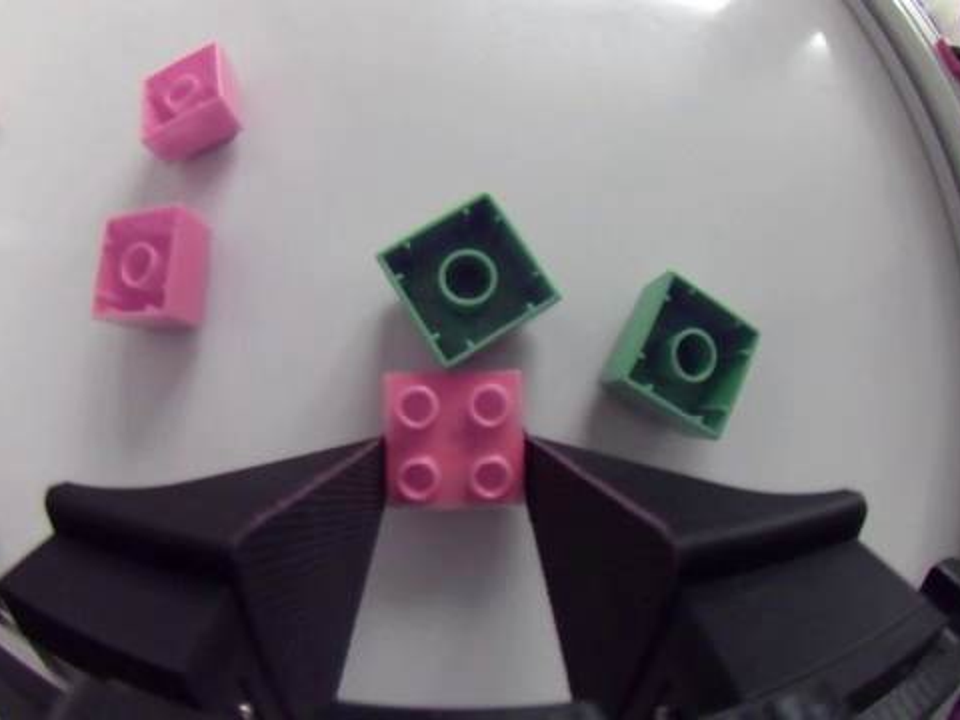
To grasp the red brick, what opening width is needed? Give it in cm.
around 3.1 centimetres

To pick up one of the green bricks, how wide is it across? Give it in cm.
around 3.2 centimetres

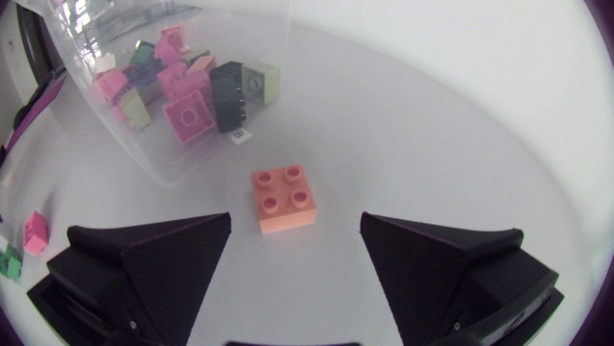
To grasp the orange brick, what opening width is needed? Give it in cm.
around 3.1 centimetres

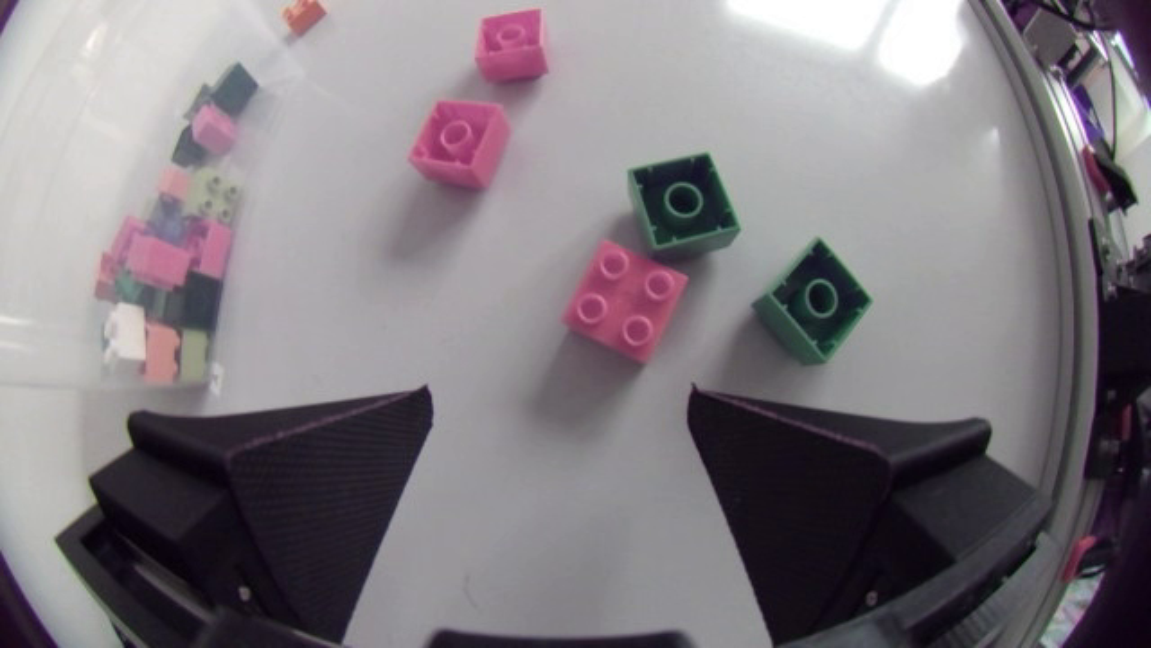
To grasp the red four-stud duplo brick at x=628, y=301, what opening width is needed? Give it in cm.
around 3.1 centimetres

